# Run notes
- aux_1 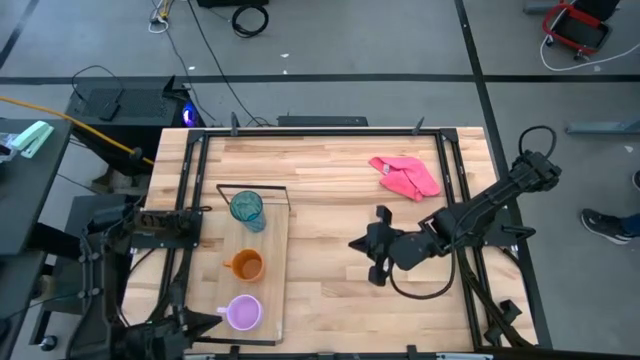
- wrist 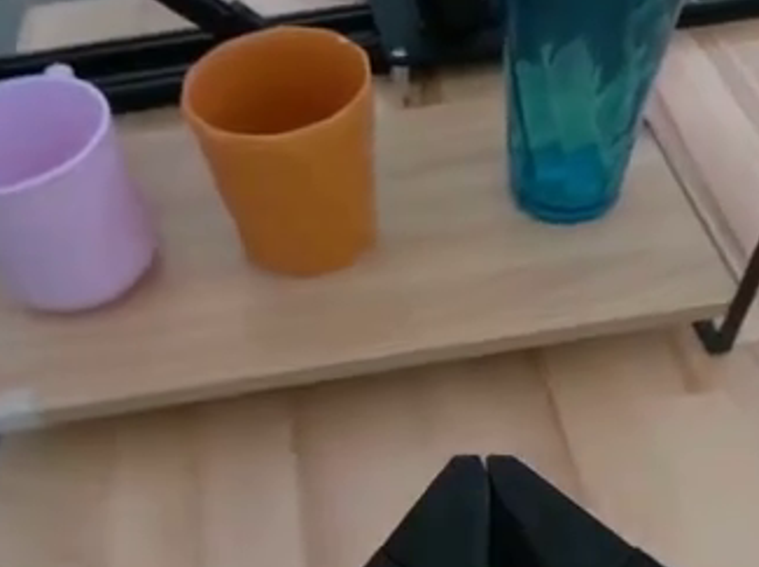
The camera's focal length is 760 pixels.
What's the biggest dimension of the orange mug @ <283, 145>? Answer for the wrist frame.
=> Approximately 12.0 cm.
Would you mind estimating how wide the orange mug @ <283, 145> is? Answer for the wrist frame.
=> Roughly 7.8 cm.
